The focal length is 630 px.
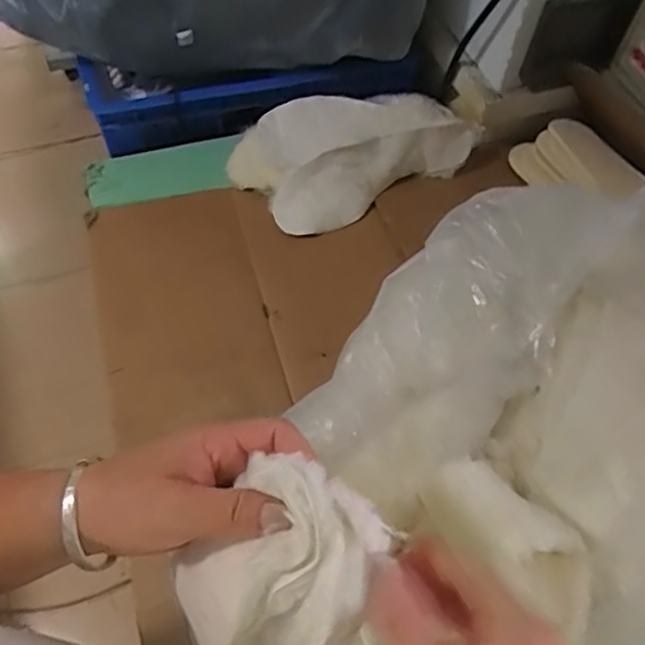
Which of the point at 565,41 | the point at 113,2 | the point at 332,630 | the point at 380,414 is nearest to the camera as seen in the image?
the point at 332,630

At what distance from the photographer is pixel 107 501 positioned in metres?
0.324

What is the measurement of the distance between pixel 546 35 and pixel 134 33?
511 mm

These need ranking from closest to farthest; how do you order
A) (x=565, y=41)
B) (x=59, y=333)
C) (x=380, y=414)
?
(x=380, y=414) < (x=565, y=41) < (x=59, y=333)

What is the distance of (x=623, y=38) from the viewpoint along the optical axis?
2.621 feet

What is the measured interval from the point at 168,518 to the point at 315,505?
0.076 meters

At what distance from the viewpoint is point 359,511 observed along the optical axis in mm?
302

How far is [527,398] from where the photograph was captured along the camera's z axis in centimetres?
52.5

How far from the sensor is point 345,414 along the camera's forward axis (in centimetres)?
46.4

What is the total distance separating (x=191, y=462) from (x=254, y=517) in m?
0.043

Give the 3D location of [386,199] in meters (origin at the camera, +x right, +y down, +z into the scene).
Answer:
(0.083, -0.161, 0.827)

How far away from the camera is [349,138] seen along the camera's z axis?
79.8cm

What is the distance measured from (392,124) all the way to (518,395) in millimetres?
433

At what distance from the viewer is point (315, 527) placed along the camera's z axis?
295mm

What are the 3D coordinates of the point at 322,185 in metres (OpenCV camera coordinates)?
(-0.001, -0.171, 0.791)

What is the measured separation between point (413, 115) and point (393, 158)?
70 millimetres

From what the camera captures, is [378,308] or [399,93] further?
[399,93]

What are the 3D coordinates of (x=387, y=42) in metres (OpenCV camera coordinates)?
(0.087, -0.372, 0.837)

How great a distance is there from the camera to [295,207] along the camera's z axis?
786 mm

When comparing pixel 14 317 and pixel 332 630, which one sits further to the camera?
pixel 14 317

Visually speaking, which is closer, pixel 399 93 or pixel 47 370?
pixel 399 93

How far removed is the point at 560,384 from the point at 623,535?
12.2 cm

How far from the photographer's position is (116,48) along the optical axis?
82.1 cm
